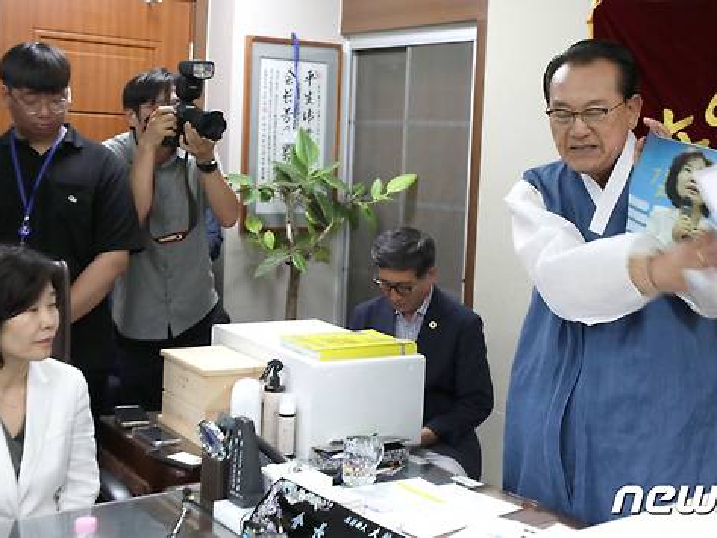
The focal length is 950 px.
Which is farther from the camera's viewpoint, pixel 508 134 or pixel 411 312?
pixel 508 134

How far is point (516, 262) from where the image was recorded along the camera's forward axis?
3472mm

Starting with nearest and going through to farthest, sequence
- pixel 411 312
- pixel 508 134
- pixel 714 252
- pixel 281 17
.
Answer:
pixel 714 252 < pixel 411 312 < pixel 508 134 < pixel 281 17

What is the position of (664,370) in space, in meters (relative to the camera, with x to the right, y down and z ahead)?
(0.48, 0.16, 1.51)

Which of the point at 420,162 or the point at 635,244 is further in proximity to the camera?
the point at 420,162

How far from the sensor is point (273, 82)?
421 cm

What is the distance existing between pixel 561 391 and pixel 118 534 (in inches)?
30.8

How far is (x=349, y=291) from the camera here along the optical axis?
4.51 meters

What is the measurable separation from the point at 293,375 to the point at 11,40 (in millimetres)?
2453

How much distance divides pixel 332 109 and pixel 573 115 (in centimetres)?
293

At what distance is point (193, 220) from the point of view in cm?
306

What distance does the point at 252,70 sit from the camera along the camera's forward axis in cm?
413

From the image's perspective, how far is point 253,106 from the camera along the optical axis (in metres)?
4.16

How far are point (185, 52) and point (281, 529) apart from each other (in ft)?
10.0

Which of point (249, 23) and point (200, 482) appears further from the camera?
point (249, 23)

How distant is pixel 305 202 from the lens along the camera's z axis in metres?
4.19

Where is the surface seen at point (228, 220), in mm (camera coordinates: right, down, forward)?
(-425, -158, 3089)

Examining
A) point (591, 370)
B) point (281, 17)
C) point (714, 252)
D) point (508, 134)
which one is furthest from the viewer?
point (281, 17)

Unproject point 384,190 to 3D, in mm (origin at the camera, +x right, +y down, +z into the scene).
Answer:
(110, -338, 4093)

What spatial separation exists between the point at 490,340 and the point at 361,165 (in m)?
1.18

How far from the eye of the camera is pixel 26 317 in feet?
6.06

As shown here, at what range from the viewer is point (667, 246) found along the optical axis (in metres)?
1.38

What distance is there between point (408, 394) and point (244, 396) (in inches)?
14.0
